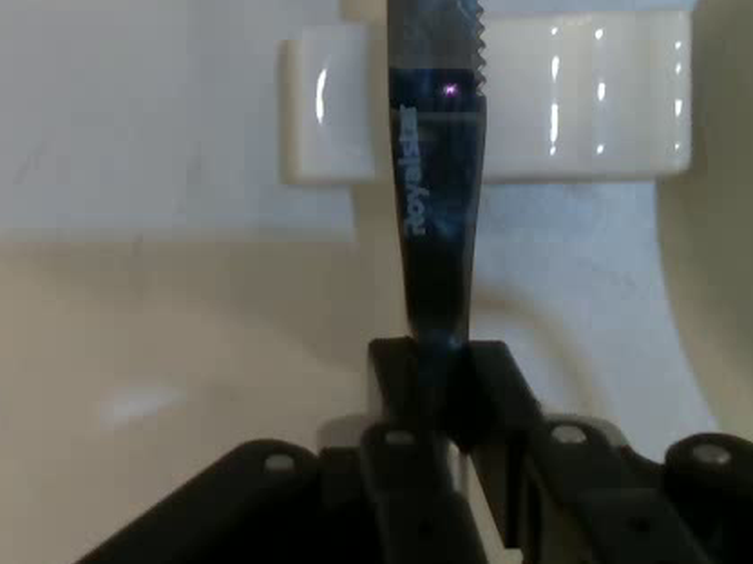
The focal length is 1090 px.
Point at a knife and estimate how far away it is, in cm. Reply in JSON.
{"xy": [433, 89], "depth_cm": 17.1}
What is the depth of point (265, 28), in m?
0.228
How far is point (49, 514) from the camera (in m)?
0.234
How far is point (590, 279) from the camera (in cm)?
22.2
